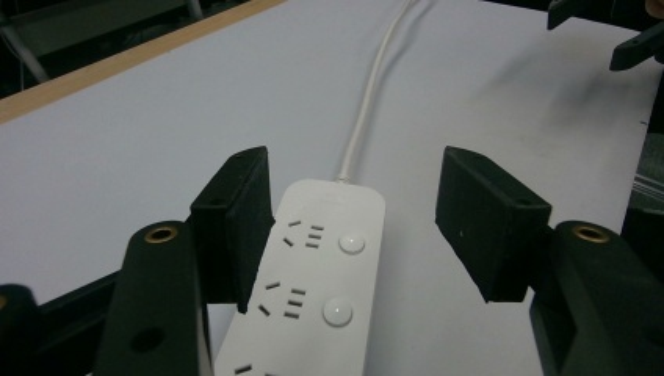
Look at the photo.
### how much farther is the spot at 99,32 compared to the spot at 606,188
Tell me briefly.
Close to 1.121 meters.

### Distance of the spot at 606,188 relative to the spot at 241,237? Tell me briefly.
Just about 0.297 meters.

### Guess how far the spot at 99,274 is from the lens. Tell me briefly.
Looks like 0.227 meters.

### So how far away from us is the spot at 241,237 in this picture? Tell me briefly.
Around 0.081 meters.

### Nearer to camera: the spot at 450,307, or the spot at 303,357? Answer in a sentence.
Pretty sure it's the spot at 303,357.

